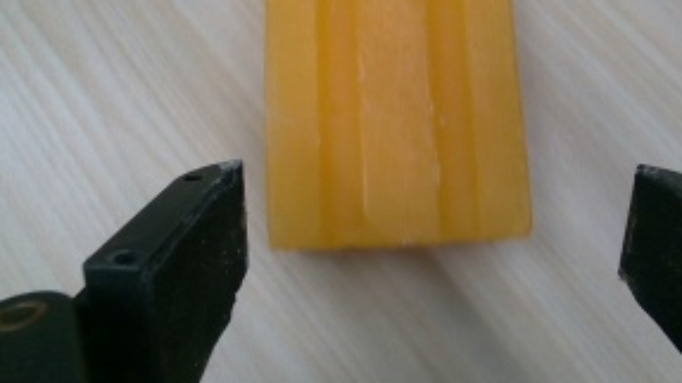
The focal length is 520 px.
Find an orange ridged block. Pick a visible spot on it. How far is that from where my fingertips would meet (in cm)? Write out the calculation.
Where the fingertips would meet: at (425, 182), depth ≈ 11.2 cm
Orange ridged block: at (393, 65), depth ≈ 13.8 cm
Forward = object depth - fingertip depth = 13.8 - 11.2 = 2.6 cm
Right of the fingertips ≈ -0.6 cm
Down from the fingertips ≈ -3.0 cm
Straight-line distance = √(forward² + right² + down²) = √(2.6² + (-0.6)² + (-3.0)²) = 4.0 cm
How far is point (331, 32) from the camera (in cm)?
14.0
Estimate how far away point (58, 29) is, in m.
0.169
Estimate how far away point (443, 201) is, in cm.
13.3
